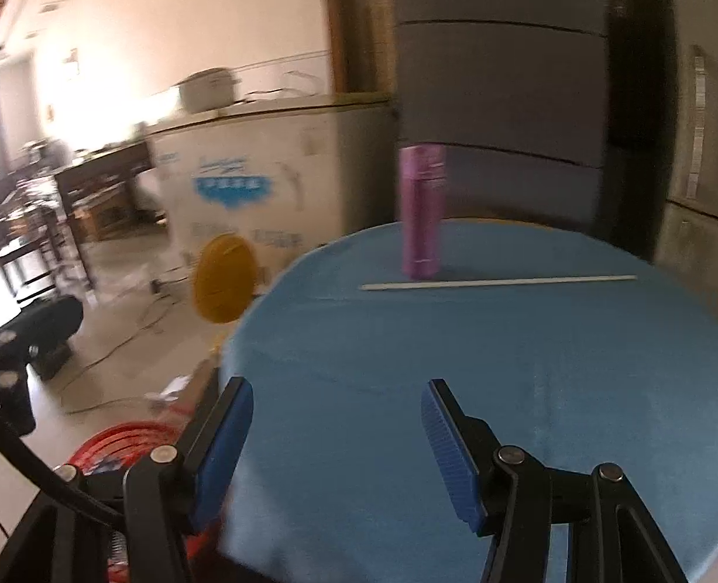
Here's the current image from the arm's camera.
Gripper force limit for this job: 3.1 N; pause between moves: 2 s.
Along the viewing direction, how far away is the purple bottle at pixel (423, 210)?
~0.529 m
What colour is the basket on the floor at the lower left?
The basket is red.
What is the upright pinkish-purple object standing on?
A table covered in blue cloth
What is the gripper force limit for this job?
The gripper force limit is 3.1 N.
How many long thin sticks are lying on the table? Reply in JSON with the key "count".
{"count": 1}
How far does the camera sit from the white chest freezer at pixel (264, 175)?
~1.260 m
